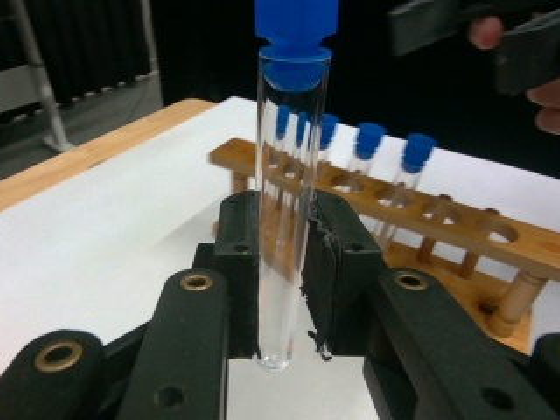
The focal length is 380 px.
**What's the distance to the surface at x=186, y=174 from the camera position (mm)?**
Approx. 424 mm

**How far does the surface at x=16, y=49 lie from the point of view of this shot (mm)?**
Approx. 1759 mm

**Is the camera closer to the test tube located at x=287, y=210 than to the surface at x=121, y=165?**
Yes

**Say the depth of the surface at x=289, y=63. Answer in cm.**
Approx. 6.3 cm

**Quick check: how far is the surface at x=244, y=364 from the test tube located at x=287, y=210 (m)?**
Approx. 0.194 m

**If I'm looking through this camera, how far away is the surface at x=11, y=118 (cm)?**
Approx. 188.9 cm

